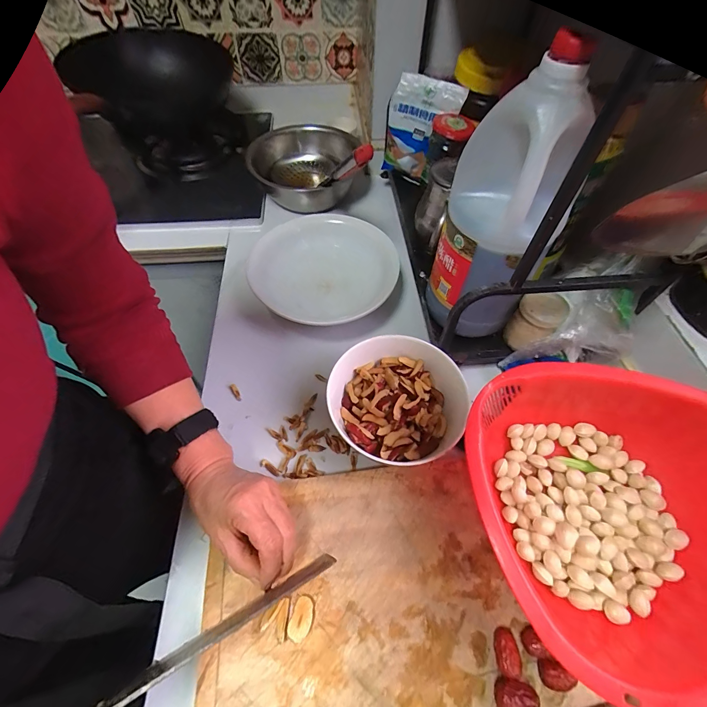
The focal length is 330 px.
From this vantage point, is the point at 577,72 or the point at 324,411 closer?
the point at 577,72

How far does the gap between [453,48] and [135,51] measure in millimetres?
639

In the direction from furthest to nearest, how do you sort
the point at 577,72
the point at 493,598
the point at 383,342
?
the point at 383,342
the point at 493,598
the point at 577,72

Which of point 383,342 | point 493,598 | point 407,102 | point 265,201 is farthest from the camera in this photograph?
point 265,201

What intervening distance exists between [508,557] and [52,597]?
12.65 inches

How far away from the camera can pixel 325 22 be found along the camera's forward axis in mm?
747

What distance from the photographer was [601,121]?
8.58 inches

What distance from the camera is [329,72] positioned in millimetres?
818

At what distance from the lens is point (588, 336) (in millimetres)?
382

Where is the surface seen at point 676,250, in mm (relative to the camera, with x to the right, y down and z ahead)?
(276, -88, 285)

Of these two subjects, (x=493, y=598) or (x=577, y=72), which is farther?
(x=493, y=598)

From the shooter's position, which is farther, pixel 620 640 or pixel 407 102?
pixel 407 102

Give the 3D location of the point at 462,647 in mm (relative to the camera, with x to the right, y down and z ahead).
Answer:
(94, 252, 286)

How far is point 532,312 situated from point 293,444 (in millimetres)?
328

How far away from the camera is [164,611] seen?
1.051 feet

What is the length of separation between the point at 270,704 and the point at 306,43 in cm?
111.7

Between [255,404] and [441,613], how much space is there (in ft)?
0.985

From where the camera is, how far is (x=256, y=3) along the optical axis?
28.46 inches

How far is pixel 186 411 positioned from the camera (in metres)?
0.330

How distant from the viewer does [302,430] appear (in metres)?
0.417

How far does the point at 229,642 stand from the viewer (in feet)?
0.946

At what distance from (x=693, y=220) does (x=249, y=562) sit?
446mm

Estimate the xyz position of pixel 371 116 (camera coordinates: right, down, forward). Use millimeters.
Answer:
(35, -448, 632)
